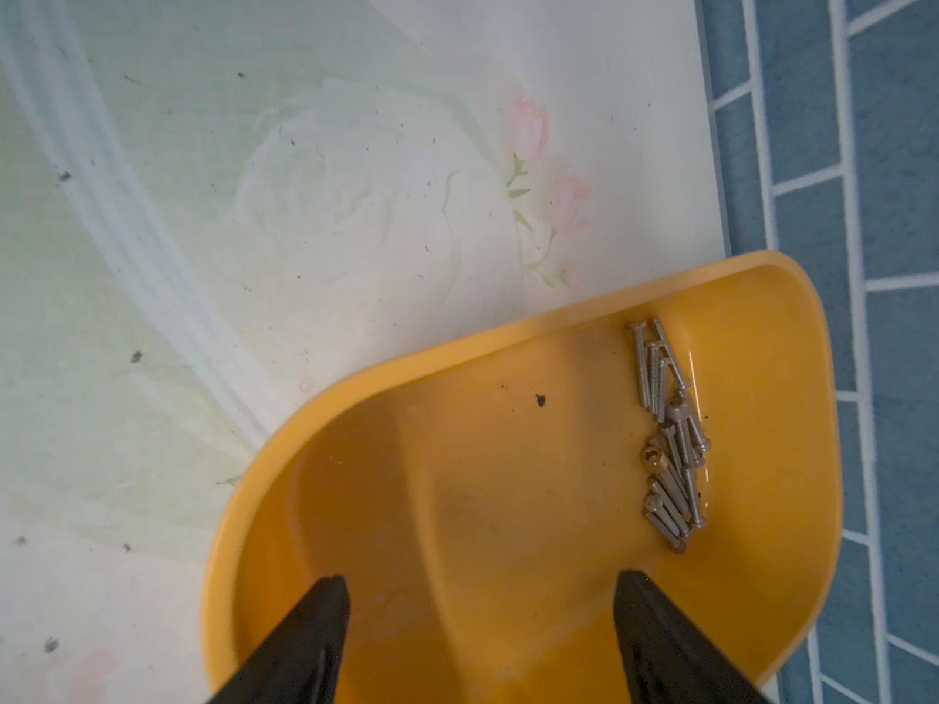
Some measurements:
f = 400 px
In this image, the storage box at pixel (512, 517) sits on the gripper's right.
The picture puts the screws at a depth of 8.7 inches.
Counting only the direction the gripper points, the storage box is ahead of the jaw tips by 2.9 inches.
Relative to my fingers, the screws are on my right.
